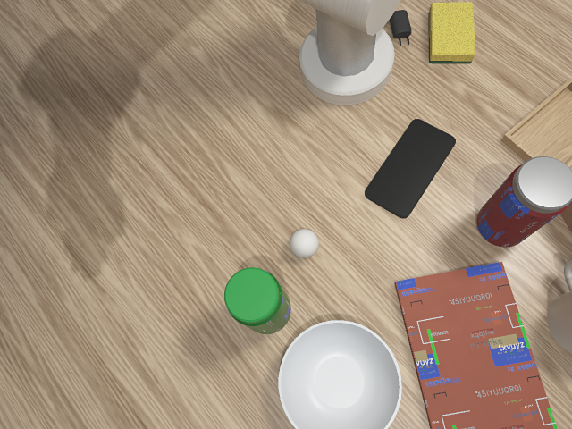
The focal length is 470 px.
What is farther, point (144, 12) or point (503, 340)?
point (144, 12)

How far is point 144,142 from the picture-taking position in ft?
2.45

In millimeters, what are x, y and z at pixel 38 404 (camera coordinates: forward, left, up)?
(632, 329, -253)

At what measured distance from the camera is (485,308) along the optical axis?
0.60m

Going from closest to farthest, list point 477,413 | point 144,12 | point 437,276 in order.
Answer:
point 477,413, point 437,276, point 144,12

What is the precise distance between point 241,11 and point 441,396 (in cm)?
66.7

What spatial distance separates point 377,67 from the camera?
70.6cm

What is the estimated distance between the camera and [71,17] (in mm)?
843

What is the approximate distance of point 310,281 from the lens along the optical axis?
648 mm

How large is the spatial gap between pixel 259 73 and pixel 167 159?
0.20 metres

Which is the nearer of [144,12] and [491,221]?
[491,221]

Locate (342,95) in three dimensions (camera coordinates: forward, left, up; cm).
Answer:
(70.1, -8.4, 17.6)

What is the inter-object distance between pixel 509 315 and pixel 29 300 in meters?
0.65

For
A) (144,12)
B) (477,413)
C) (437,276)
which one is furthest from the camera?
(144,12)

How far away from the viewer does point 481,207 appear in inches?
25.86

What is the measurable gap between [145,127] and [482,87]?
524 millimetres

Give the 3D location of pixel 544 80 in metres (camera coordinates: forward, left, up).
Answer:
(0.709, -0.387, 0.200)

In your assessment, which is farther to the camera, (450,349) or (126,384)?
(126,384)

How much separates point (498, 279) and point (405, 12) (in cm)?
43.4

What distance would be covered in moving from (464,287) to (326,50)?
37.3 cm

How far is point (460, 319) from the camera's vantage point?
600mm

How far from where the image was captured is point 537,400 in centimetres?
56.1

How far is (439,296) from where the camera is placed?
0.61m
